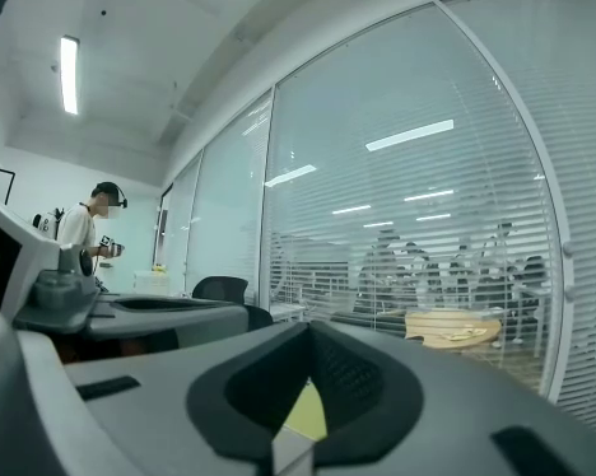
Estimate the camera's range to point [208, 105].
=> I'd estimate 79.6 inches.
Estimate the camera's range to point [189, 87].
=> I'd estimate 76.4 inches.
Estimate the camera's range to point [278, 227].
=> I'd estimate 34.5 inches.
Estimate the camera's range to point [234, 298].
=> I'd estimate 32.0 inches.
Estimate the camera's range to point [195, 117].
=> I'd estimate 92.0 inches.
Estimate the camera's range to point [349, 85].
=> I'd estimate 27.5 inches.
